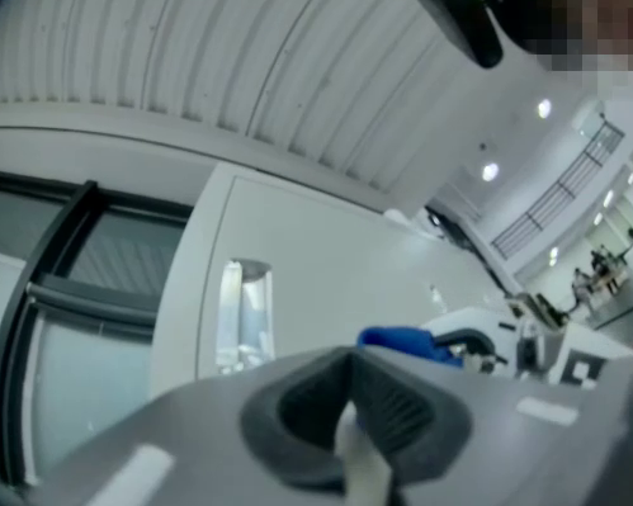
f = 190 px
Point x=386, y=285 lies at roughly 0.25 metres from the camera.
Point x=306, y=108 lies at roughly 1.05 metres from the camera.
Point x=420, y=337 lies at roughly 0.13 metres from the camera.
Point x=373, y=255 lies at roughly 0.29 metres from the camera.
